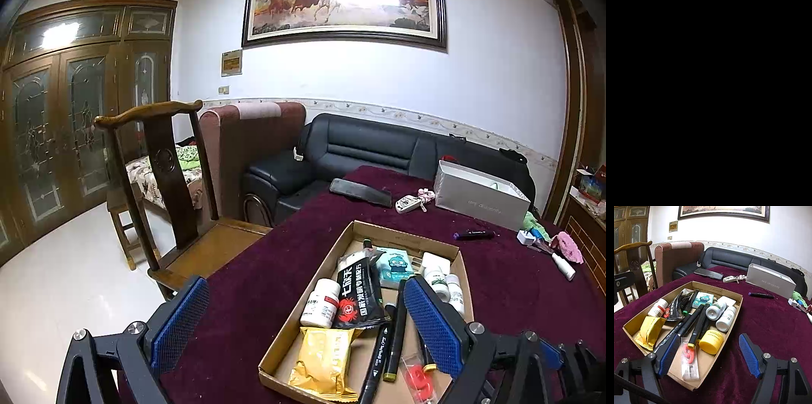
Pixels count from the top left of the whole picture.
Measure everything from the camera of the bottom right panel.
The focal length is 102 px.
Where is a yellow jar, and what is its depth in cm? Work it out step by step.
Position in the image: (711, 341)
Edge pixels: (702, 336), (720, 346)
Span in the image = √((720 - 702)² + (346 - 336)²) = 21 px
Physical span ≈ 3.7 cm
Depth = focal length · physical span / span in the image = 102 · 3.7 / 21 = 18.0 cm
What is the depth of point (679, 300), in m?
0.256
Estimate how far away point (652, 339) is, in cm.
18.2
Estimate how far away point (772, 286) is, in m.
0.456
